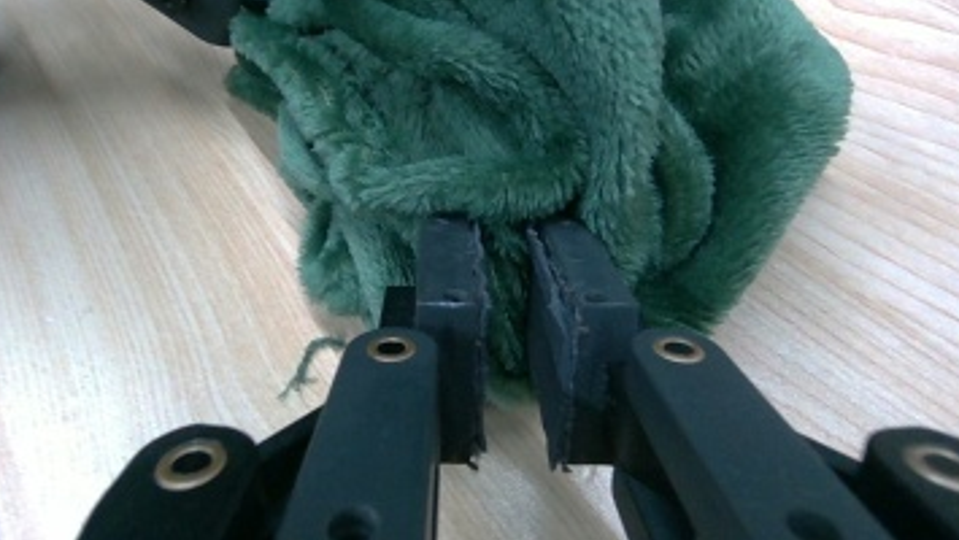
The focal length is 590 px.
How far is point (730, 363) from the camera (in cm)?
6.5
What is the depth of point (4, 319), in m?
0.16
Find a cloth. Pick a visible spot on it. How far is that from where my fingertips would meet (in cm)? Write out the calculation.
Where the fingertips would meet: pixel (493, 252), depth ≈ 11.2 cm
Cloth: pixel (522, 71), depth ≈ 9.6 cm
Forward = object depth - fingertip depth = 9.6 - 11.2 = -1.6 cm
Right of the fingertips ≈ 0.3 cm
Down from the fingertips ≈ -3.1 cm
Straight-line distance = √(forward² + right² + down²) = √((-1.6)² + 0.3² + (-3.1)²) = 3.5 cm
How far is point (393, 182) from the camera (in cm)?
10.1
